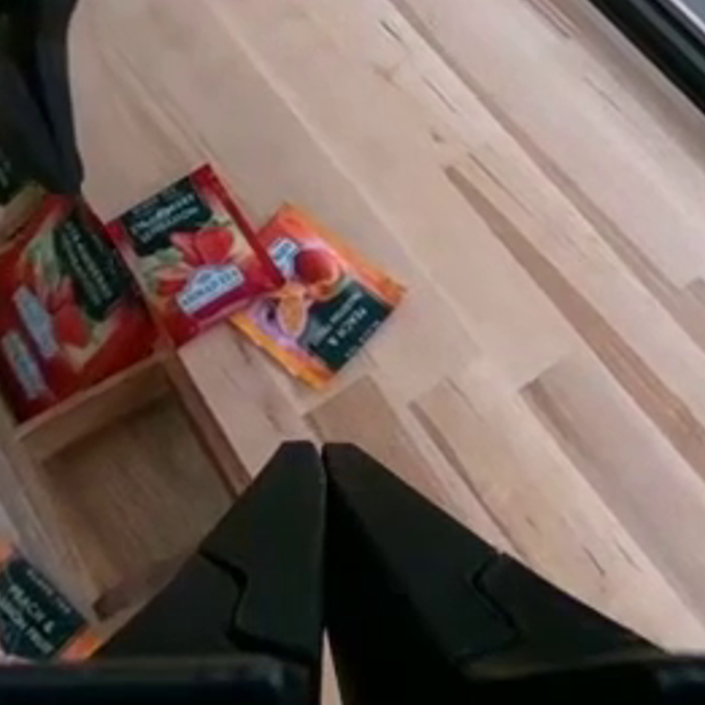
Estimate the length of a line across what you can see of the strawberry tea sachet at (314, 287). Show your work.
Actual span ~ 6.5 cm
Endpoints: (266, 350), (345, 247)
Apparent span = sqrt((345 - 266)**2 + (350 - 247)**2) = 130 px
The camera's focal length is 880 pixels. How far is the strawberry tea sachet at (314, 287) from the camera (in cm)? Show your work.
Distance from the camera = focal length * actual span / apparent span = 880 * 6.5 / 130 = 44.0 cm
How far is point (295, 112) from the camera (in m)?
0.462
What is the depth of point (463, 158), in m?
0.452
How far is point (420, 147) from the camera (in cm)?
45.4
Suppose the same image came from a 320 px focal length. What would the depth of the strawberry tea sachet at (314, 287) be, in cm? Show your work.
Distance from the camera = focal length * actual span / apparent span = 320 * 6.5 / 130 = 16.0 cm
